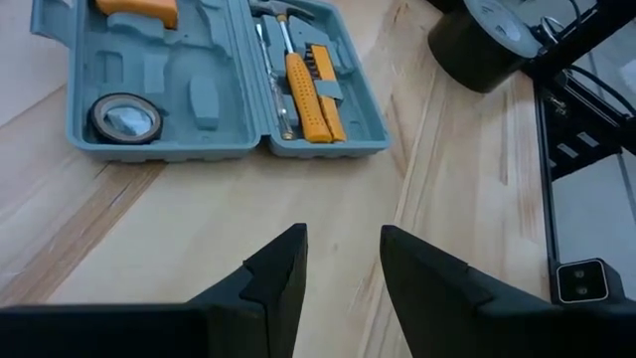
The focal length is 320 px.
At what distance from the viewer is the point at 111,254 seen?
19.4cm

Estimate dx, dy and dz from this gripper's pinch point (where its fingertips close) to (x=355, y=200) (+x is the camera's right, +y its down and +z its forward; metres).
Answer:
(0.021, -0.003, 0.181)

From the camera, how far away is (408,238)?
93 millimetres

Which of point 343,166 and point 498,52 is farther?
point 498,52

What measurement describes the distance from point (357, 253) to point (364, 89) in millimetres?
171

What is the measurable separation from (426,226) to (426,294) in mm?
251

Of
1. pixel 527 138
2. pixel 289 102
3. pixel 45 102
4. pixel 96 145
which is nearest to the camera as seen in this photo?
pixel 96 145

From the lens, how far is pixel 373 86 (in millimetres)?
382

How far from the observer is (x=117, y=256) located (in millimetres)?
195

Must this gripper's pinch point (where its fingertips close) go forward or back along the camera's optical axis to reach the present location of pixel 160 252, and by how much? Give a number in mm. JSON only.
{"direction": "forward", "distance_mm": 96}

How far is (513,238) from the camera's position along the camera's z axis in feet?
1.171

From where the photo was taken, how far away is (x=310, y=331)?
22.2 cm

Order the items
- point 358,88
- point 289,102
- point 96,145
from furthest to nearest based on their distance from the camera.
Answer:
1. point 358,88
2. point 289,102
3. point 96,145

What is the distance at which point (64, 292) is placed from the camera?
0.579 feet

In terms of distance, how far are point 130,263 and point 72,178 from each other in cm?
6.8

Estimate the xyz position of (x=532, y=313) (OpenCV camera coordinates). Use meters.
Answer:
(0.029, 0.018, 0.043)

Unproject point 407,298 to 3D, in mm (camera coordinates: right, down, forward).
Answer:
(23, 31, 84)

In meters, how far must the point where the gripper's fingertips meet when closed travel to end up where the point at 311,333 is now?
0.141

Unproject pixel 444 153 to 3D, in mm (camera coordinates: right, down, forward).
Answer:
(145, -34, 377)

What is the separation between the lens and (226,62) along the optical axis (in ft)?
0.913

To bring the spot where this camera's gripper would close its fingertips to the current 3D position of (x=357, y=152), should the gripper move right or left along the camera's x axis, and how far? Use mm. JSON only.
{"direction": "right", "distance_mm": 23}

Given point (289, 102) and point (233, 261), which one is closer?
point (233, 261)

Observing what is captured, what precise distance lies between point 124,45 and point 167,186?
0.396 ft

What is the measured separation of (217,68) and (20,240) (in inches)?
7.02

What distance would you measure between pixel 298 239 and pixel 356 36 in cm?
38.8

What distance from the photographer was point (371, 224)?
285 millimetres
